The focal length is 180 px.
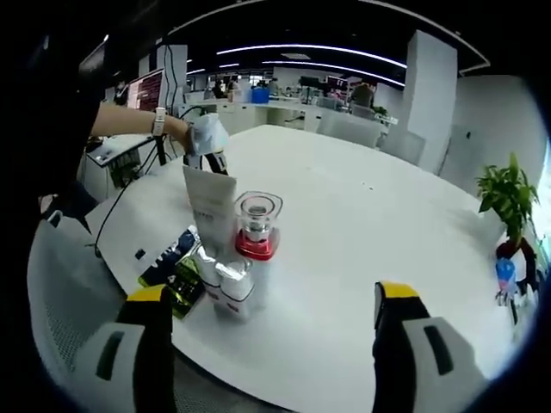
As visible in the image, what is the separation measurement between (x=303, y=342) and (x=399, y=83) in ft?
18.915

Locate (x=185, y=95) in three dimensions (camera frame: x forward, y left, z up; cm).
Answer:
(286.2, 178.1, 222.9)

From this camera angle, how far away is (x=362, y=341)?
0.582 feet

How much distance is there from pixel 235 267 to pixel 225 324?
0.399 ft

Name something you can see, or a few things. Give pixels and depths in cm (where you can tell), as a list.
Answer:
- clear-capped bottle (256, 236)
- potted plant (508, 198)
- flat dark packet (176, 268): 25.7 cm
- white tube (209, 206): 15.6 cm
- small silver-ended tube (228, 280): 14.5 cm

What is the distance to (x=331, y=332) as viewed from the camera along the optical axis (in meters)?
0.194

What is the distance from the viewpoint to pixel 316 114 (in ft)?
6.949

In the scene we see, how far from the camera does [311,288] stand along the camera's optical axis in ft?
0.831

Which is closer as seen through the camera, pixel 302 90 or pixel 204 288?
pixel 204 288

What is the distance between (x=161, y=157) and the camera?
2.300ft

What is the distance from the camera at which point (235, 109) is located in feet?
8.495

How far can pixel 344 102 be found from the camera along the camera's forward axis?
332.5 centimetres

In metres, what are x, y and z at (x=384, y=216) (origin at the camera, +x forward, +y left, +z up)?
(0.408, -0.287, -0.027)

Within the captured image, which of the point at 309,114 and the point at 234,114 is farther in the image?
the point at 234,114

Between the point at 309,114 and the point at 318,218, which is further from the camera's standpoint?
the point at 309,114

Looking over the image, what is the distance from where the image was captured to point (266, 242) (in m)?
0.158

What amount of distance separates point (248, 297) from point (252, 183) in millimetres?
366

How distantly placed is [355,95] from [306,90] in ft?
5.095
